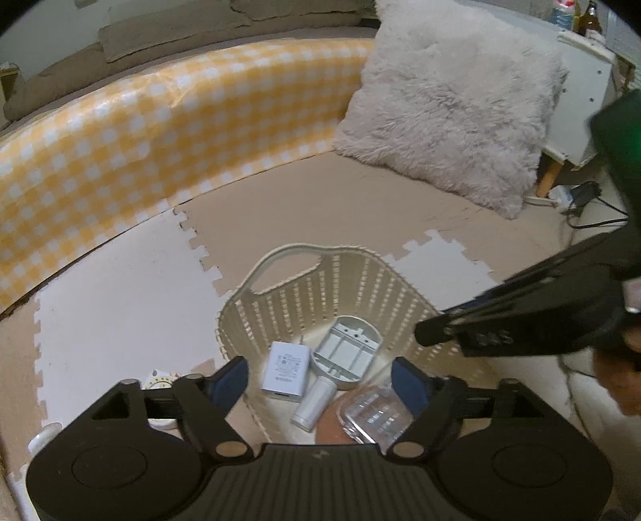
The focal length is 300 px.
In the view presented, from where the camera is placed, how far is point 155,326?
298 millimetres

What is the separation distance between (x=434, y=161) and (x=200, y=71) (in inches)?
14.94

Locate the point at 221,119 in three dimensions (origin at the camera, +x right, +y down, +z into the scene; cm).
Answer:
(-14.3, -25.0, 36.6)

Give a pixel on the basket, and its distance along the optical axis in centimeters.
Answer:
[363, 277], 24.8 centimeters

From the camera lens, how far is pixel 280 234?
0.387m

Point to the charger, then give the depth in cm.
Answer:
[285,371], 24.3 cm

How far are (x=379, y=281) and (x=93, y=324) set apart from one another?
0.341 metres

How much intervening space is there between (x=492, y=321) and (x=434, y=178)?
413mm

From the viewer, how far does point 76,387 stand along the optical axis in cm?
24.2

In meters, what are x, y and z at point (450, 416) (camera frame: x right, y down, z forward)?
(0.037, 0.036, 0.074)

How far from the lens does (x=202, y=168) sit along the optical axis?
1.376 ft

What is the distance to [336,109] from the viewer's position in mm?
485

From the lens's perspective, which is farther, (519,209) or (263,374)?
(519,209)

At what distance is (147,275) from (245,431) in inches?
9.42

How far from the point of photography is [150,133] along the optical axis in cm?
30.9

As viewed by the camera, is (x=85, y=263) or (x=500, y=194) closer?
(x=85, y=263)

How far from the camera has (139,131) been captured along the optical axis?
296 mm

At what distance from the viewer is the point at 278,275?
342 mm

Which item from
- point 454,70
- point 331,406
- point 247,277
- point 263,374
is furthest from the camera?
point 454,70
